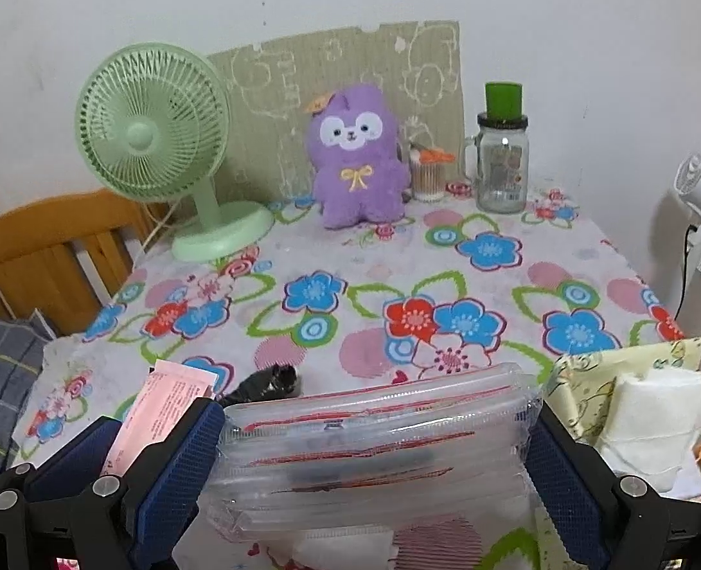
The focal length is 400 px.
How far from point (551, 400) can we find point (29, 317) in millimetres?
1180

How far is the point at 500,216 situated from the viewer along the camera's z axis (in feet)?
1.76

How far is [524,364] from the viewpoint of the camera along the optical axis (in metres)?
0.32

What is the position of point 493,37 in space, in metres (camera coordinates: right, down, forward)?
(0.225, -0.401, 0.517)

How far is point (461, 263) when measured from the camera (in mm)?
455

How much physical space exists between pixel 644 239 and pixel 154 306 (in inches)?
37.17

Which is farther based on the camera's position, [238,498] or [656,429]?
[656,429]

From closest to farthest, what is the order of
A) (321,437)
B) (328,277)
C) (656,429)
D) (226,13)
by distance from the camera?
(321,437) → (656,429) → (328,277) → (226,13)

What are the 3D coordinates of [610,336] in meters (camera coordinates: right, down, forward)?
(0.250, 0.048, 0.321)

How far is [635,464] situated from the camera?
17.4cm

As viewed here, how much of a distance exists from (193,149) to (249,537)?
44.3cm

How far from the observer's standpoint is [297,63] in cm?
56.4

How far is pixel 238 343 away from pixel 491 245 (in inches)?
12.85

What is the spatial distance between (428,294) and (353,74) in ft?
1.28

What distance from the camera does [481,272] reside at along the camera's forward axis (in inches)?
17.14

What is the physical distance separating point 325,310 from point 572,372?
0.28 meters

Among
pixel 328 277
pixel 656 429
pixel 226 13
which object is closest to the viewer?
pixel 656 429

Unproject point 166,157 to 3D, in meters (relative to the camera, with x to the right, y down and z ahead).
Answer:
(-0.227, -0.157, 0.432)

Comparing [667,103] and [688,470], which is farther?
[667,103]

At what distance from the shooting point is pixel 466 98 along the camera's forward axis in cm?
58.3

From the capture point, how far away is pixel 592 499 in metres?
0.06

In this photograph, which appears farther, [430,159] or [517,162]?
[430,159]

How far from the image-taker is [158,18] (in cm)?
50.4
